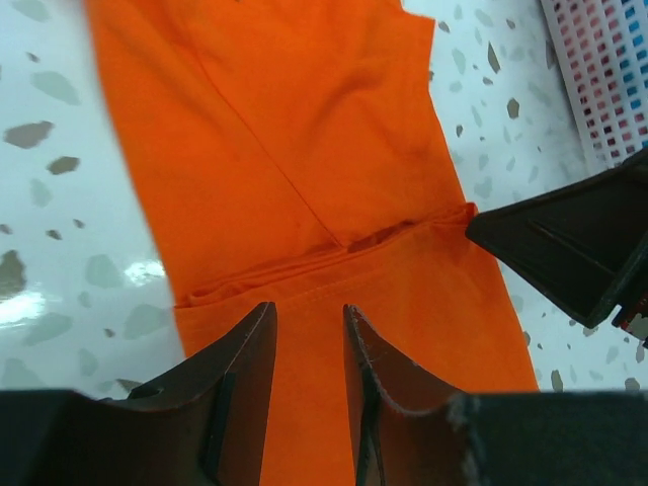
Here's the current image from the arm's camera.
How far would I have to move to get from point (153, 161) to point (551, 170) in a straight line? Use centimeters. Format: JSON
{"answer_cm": 31.7}
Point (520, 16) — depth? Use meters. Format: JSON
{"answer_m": 0.349}
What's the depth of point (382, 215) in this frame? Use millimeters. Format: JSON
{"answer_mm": 253}
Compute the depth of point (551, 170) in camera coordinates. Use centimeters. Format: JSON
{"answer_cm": 34.1}
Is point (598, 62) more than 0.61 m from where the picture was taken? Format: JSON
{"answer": false}
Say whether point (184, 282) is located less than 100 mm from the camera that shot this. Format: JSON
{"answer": false}
